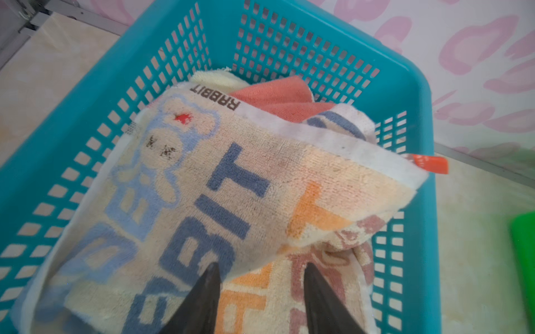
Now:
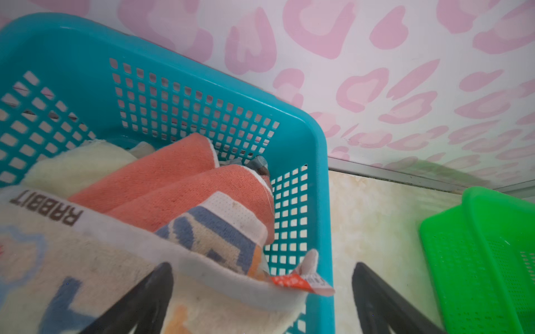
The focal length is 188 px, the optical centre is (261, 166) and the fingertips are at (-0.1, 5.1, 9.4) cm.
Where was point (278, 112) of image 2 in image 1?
[382, 57]
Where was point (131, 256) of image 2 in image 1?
[277, 136]
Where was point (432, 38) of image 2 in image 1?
out of view
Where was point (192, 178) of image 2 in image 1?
[303, 103]
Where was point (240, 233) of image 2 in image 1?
[364, 136]
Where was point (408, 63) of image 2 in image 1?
out of view
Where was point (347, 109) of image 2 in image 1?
[449, 70]
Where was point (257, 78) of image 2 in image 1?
[362, 27]
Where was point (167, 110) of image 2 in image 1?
[275, 53]
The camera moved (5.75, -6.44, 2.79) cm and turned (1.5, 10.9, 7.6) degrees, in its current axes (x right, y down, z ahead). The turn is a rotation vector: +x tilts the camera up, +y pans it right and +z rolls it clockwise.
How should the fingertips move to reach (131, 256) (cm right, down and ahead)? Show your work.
Same point in image 1: (277, 136)
Lens distortion: small
With the camera's turn undone = (277, 136) rotated by (-1.5, -10.9, -7.6) degrees = (237, 141)
Shift in y = 141 - 256 = -115 px
Pixels from centre = 141 - 166 = -25 px
Depth = (focal length · move down - pixels from centre · move ahead) / shift = (188 · (-6.44) - (-25) · 2.79) / (-115) = (-1210.72 - (-69.75)) / (-115) = -1140.97 / (-115) = 9.9 cm
Right of the camera ≈ -6.9 cm
Down from the camera ≈ 4.5 cm
Offset = (right, down, depth) - fingertips = (-6.9, 4.5, 9.9) - (-0.1, 5.1, 9.4) = (-6.8, -0.6, 0.5) cm
Between the fingers? no
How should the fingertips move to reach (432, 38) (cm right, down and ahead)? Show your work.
Same point in image 1: out of view, so can't triangulate
Estimated depth ≈ 17.9 cm
Right of the camera ≈ 16.4 cm
Down from the camera ≈ -11.5 cm
Offset = (right, down, depth) - fingertips = (16.4, -11.5, 17.9) - (-0.1, 5.1, 9.4) = (16.5, -16.6, 8.5) cm
Between the fingers? no
